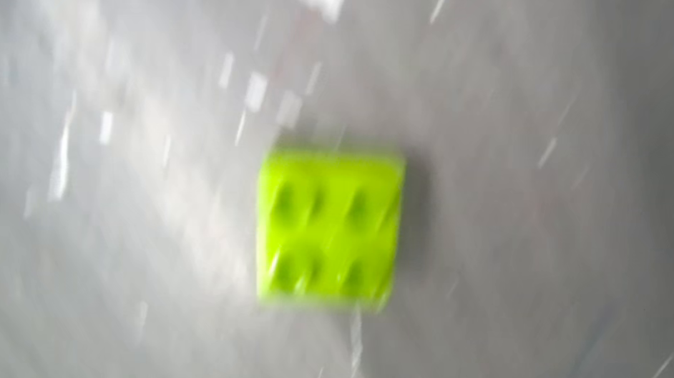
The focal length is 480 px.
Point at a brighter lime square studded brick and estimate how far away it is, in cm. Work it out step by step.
Position in the image: (328, 194)
Edge pixels: (258, 222), (397, 233)
Size in pixels = √((397 - 258)² + (233 - 222)²) = 139 px
Physical size ≈ 3.2 cm
Depth = focal length × physical size / size in pixels = 480 × 3.2 / 139 = 11.1 cm
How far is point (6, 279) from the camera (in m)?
0.135
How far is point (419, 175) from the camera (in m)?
0.129
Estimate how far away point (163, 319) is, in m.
0.141
